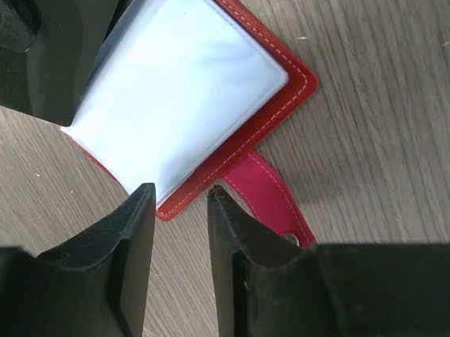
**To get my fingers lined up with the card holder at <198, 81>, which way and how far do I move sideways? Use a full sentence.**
The lateral move that lines the hand up with the card holder at <198, 81> is 8 mm right.

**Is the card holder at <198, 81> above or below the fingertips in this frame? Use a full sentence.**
In the frame, the card holder at <198, 81> is above the fingertips.

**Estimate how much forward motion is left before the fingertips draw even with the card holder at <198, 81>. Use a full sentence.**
The forward offset of the card holder at <198, 81> from the gripper's fingertips along the approach axis is 26 mm.

